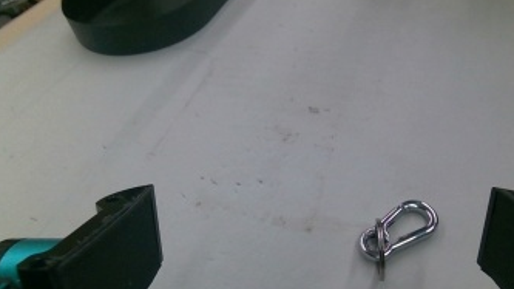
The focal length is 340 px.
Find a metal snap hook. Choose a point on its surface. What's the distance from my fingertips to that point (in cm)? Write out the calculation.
Where the fingertips would meet: pixel (314, 202), depth: about 11.4 cm
Metal snap hook: pixel (377, 248), depth: about 17.9 cm
Forward = object depth - fingertip depth = 17.9 - 11.4 = 6.5 cm
Right of the fingertips: about 3.9 cm
Down from the fingertips: about 2.9 cm
Total distance = sqrt(forward^2 + right^2 + down^2) = sqrt(6.5^2 + 3.9^2 + 2.9^2) = 8.1 cm
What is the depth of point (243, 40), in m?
0.316
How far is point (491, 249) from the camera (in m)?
0.094
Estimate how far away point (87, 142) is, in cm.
25.0
